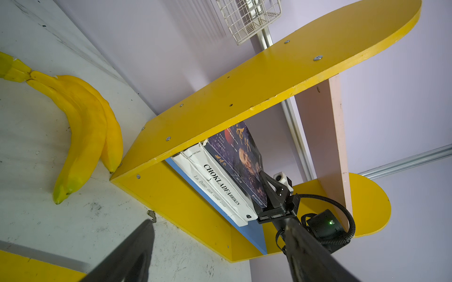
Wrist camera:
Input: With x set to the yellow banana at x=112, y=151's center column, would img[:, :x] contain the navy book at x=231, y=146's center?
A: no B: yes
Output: A
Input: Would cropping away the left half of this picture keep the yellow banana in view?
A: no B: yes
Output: A
